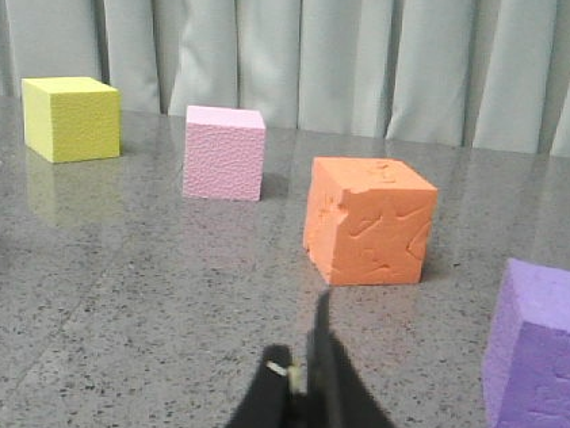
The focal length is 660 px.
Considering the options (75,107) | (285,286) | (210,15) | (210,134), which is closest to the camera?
(285,286)

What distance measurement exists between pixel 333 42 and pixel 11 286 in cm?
48.0

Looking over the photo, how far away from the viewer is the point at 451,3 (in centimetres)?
70.3

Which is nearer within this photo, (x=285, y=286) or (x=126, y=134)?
(x=285, y=286)

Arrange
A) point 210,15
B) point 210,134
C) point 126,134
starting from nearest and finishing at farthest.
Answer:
point 210,134
point 126,134
point 210,15

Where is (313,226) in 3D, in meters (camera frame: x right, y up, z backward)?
(0.018, -0.008, -0.426)

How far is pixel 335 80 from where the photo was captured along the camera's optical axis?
0.753 m

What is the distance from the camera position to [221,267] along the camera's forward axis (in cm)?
40.7

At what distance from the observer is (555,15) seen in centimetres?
70.8

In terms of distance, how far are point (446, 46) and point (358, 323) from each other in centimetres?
45.6

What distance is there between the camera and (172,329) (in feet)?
1.094

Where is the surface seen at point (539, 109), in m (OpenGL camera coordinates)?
(0.284, 0.117, -0.745)

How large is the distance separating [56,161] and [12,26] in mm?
266

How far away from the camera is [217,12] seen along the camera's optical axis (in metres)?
0.727

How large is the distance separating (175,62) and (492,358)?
56.9 centimetres

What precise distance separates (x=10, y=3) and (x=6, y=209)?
37.2 centimetres

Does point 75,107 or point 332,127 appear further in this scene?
point 332,127

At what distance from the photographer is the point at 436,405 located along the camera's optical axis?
0.970 feet

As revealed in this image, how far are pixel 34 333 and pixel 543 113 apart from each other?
2.052ft

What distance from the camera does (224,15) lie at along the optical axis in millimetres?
730

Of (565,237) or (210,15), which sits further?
(210,15)

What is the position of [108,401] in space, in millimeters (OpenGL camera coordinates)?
(-73, -77, -278)

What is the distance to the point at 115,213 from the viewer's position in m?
0.474
